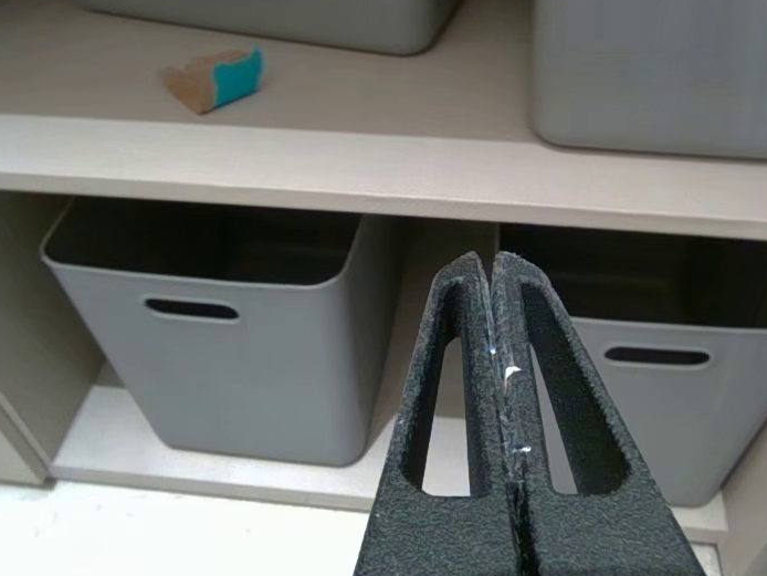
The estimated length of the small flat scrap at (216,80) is 7.5 cm.
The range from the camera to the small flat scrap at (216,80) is 50.3 cm.
